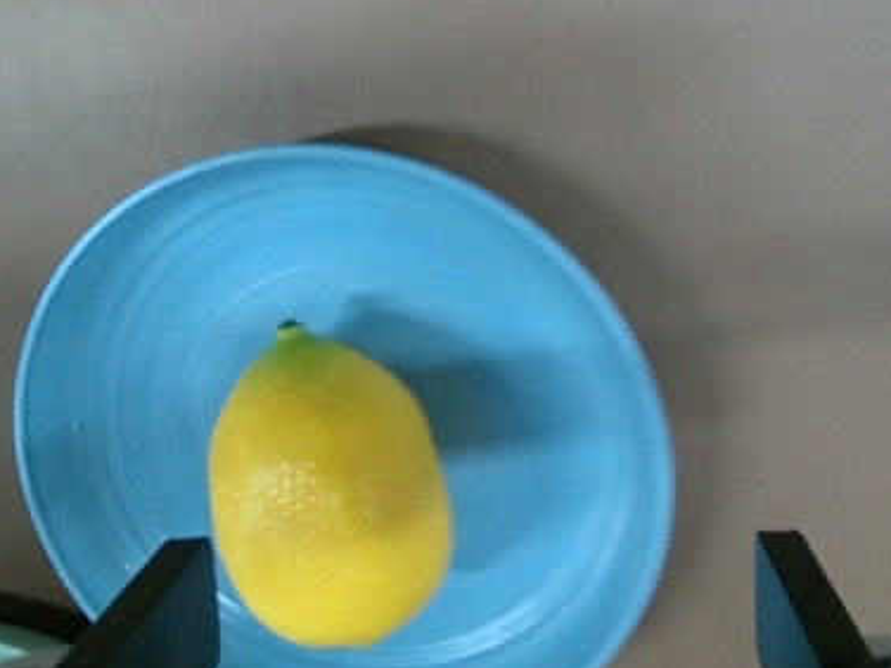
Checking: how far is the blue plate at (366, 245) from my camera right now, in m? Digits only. 0.269
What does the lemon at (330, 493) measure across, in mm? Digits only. 62
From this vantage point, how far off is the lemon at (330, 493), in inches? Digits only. 9.1
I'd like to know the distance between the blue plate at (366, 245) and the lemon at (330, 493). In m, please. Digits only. 0.072
